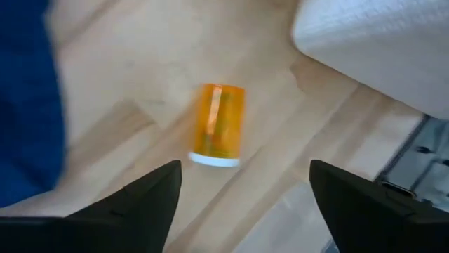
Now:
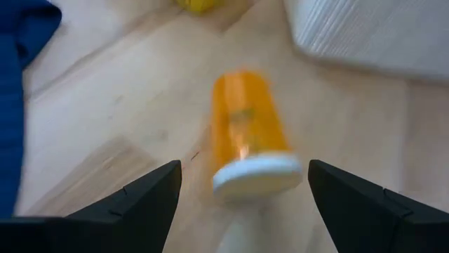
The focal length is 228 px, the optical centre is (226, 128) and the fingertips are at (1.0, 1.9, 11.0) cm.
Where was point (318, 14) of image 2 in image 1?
[315, 31]
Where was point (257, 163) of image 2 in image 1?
[216, 161]
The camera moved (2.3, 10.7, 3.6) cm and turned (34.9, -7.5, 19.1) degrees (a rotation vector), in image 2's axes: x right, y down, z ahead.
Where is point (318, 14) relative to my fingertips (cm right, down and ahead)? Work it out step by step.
In image 1: (315, 31)
Lens distortion: small
Corrected for the turn = (315, 31) rotated by (-34.9, 7.5, -19.1) degrees = (328, 145)
Disparity in y = 145 − 14 = 131 px
Pixels from centre = 145 − 128 = 17 px
Depth = (focal length × move down − pixels from centre × move ahead) ÷ disparity = (228 × 10.7 − 17 × 3.6) ÷ 131 = (2439.6 − 61.2) ÷ 131 = 2378.4 ÷ 131 = 18.2 cm
Right of the camera = (x − centre x) × depth ÷ focal length = (318 − 226) × 18.2 ÷ 228 = 7.3 cm
Down from the camera = (y − centre y) × depth ÷ focal length = (14 − 128) × 18.2 ÷ 228 = -9.1 cm
Offset = (right, down, depth) − fingertips = (7.3, -9.1, 18.2) − (1.0, 1.9, 11.0) = (6.3, -11.0, 7.2) cm
Would the fingertips close on that exact spot? no
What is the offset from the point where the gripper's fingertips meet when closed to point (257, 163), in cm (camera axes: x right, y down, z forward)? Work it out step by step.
In image 1: (216, 161)
Lens distortion: small
Corrected for the turn = (216, 161) rotated by (-34.9, 7.5, -19.1) degrees = (293, 336)
Disparity in y = 336 − 163 = 173 px
Pixels from centre = 336 − 128 = 208 px
Depth = (focal length × move down − pixels from centre × move ahead) ÷ disparity = (228 × 10.7 − 208 × 3.6) ÷ 173 = (2439.6 − 748.8) ÷ 173 = 1690.8 ÷ 173 = 9.8 cm
Right of the camera = (x − centre x) × depth ÷ focal length = (257 − 226) × 9.8 ÷ 228 = 1.3 cm
Down from the camera = (y − centre y) × depth ÷ focal length = (163 − 128) × 9.8 ÷ 228 = 1.5 cm
Offset = (right, down, depth) − fingertips = (1.3, 1.5, 9.8) − (1.0, 1.9, 11.0) = (0.3, -0.4, -1.2) cm
Would the fingertips close on that exact spot? yes
